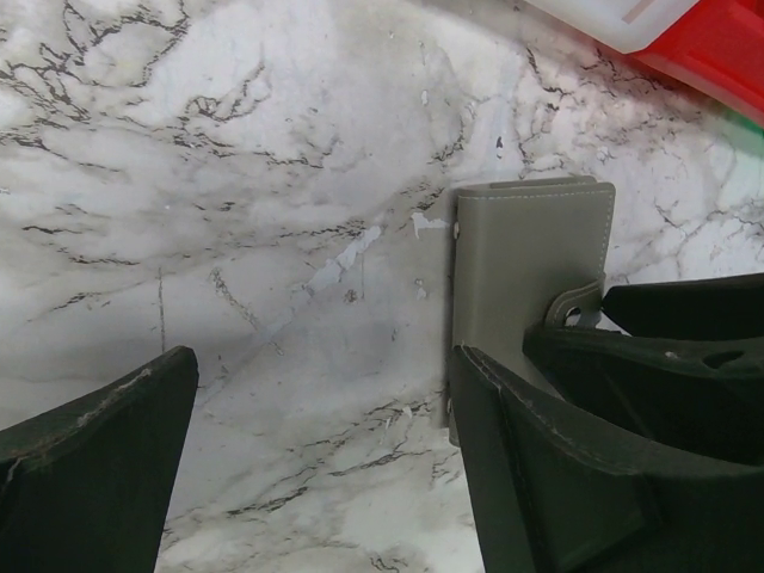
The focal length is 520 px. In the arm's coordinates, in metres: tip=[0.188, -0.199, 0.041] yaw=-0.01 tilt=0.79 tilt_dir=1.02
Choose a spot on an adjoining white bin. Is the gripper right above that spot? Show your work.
Adjoining white bin: at (638, 29)
Where the gripper would land: (284, 329)
Offset right in the picture ≈ 0.116 m
Offset up in the picture ≈ 0.100 m
Picture right, in the arm's axes = (cos(yaw), sin(yaw)) = (cos(-0.01), sin(-0.01)) = (1.000, -0.010)
Picture up, in the arm's axes = (-sin(yaw), cos(yaw)) = (0.010, 1.000)
Move = offset right × picture right + offset up × picture up = 0.116 × (1.000, -0.010) + 0.100 × (0.010, 1.000) = (0.117, 0.099) m
Goal = tip + move = (0.188, -0.199) + (0.117, 0.099) = (0.305, -0.100) m
Distance to move = √(0.117² + 0.099²) = 0.153 m
Lined up (within 0.02 m)? 0.153 ≥ 0.02, so no
